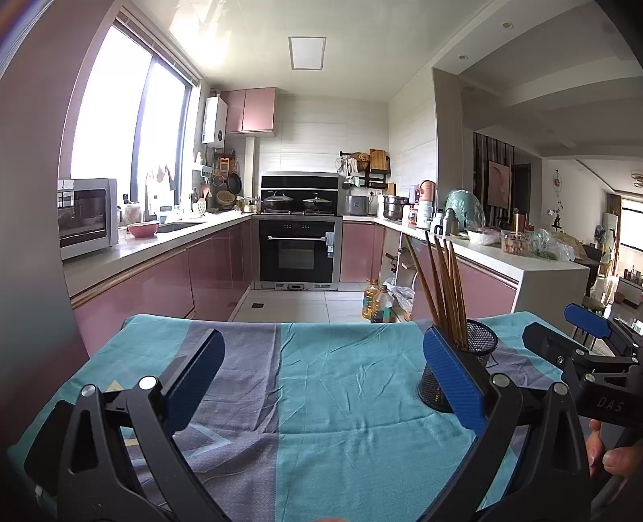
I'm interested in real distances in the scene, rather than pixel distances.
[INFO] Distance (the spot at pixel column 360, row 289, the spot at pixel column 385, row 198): 0.94 metres
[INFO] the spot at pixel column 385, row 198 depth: 2.12 metres
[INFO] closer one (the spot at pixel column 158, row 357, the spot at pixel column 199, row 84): the spot at pixel column 158, row 357
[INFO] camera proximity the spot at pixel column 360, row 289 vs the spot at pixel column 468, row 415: the spot at pixel column 468, row 415
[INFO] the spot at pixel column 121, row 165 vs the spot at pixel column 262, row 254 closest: the spot at pixel column 121, row 165
